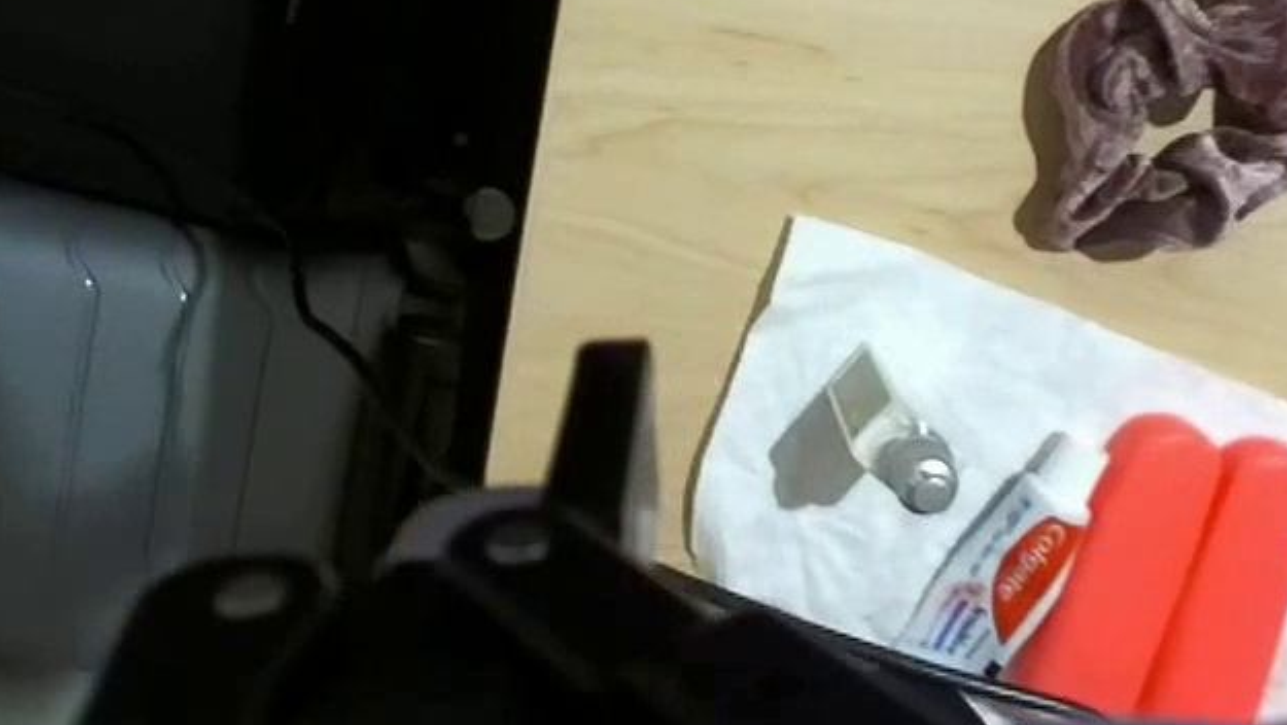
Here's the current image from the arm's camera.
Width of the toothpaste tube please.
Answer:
3.8 cm
